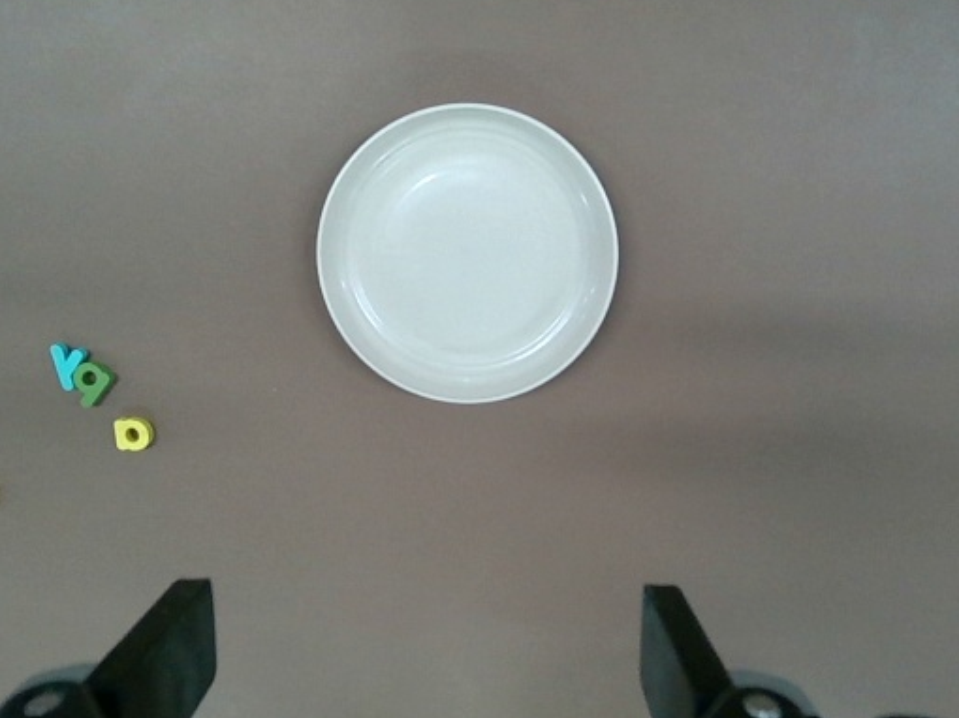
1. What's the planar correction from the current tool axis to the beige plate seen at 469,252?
Move the gripper 0.005 m right and 0.077 m up.
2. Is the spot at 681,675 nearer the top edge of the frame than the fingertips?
No.
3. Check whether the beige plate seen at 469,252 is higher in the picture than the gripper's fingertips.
Yes.
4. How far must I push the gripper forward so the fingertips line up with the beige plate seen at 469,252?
It's 0.345 m.
